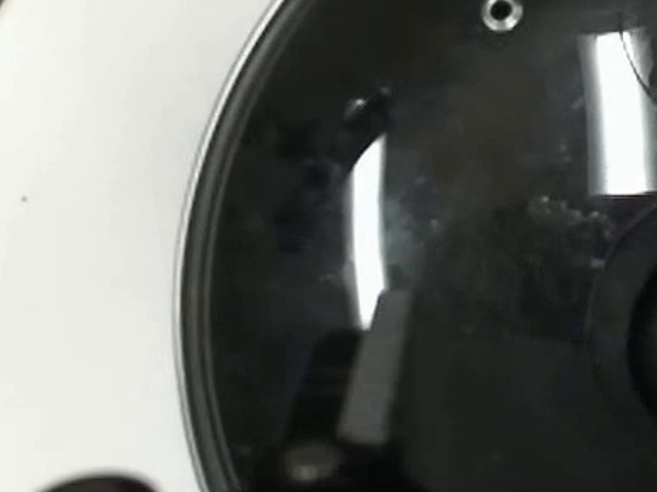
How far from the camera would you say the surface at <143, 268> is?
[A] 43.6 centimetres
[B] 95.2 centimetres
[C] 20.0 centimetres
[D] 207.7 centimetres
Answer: A
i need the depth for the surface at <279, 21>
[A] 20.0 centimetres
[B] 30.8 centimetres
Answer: B
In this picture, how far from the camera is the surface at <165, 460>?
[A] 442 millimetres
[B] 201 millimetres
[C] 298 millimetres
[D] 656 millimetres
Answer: A
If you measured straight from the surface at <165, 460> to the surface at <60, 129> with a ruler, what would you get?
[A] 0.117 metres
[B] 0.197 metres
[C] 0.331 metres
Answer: A
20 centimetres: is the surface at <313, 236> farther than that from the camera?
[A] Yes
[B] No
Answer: A
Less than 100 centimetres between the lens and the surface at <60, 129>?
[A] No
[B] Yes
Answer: B
